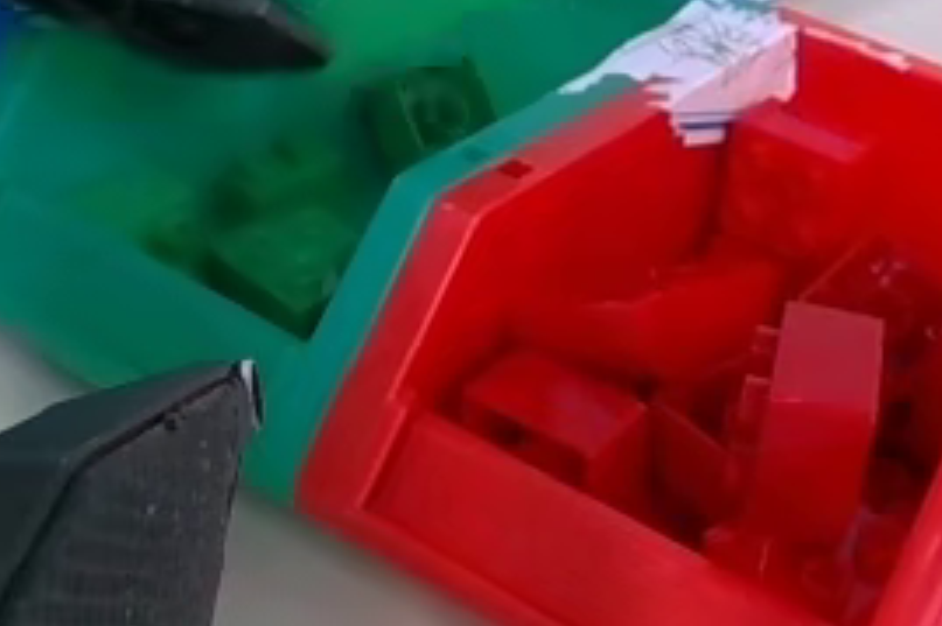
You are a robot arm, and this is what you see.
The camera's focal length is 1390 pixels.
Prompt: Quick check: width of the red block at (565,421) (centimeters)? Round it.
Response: 2 cm

